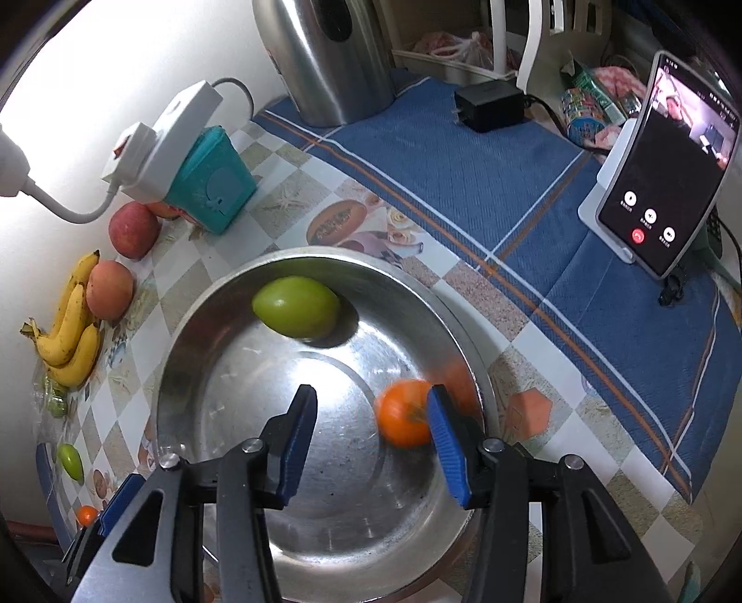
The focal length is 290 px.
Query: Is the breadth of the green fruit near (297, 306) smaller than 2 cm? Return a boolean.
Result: false
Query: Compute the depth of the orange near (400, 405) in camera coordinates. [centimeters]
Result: around 13.5 cm
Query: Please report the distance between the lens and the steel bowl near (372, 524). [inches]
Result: around 5.6 in
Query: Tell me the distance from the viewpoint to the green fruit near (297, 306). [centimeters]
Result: around 16.4 cm
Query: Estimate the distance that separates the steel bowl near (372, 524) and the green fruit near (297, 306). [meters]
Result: around 0.142 m
